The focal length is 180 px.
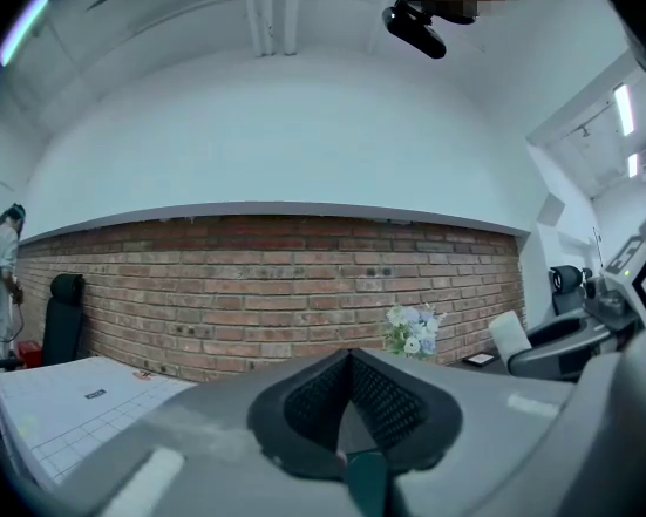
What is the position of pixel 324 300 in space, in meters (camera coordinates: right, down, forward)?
(0.003, 0.159, 0.655)

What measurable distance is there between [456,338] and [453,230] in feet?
1.784

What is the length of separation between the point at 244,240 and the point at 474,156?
128.1cm

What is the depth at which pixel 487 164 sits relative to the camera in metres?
0.716

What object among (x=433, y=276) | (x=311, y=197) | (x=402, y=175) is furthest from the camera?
(x=433, y=276)

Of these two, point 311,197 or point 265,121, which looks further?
point 265,121

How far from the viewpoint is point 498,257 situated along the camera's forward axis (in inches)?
30.26

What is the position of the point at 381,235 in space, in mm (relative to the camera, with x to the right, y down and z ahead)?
(252, -102, 730)

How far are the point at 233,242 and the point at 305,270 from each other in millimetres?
311

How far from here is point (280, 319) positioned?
24.76 inches

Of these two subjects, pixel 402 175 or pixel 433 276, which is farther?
pixel 433 276

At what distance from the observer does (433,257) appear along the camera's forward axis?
72.7 cm

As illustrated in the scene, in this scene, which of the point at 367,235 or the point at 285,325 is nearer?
the point at 285,325

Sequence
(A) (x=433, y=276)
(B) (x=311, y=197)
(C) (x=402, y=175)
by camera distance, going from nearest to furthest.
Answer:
(B) (x=311, y=197) → (C) (x=402, y=175) → (A) (x=433, y=276)

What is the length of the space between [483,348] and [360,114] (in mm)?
1359

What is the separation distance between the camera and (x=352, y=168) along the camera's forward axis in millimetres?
632

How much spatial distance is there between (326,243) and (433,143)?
75.3 cm

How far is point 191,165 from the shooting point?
1.954 feet

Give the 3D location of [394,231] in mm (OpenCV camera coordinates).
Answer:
(316, -121, 738)

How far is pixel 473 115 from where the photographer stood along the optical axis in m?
0.806

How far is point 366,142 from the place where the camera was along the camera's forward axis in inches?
26.19

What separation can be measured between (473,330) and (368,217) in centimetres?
76.7

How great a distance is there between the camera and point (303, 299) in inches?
25.61
